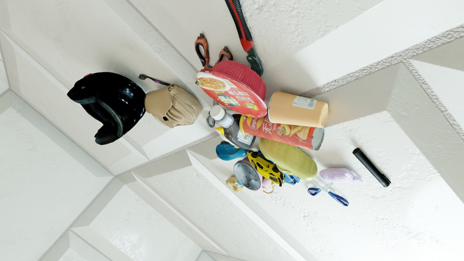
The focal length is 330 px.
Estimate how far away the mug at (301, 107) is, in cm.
77.2
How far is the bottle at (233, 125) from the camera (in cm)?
93.0
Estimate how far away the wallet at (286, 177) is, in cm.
105.1
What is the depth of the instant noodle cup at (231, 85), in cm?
81.3
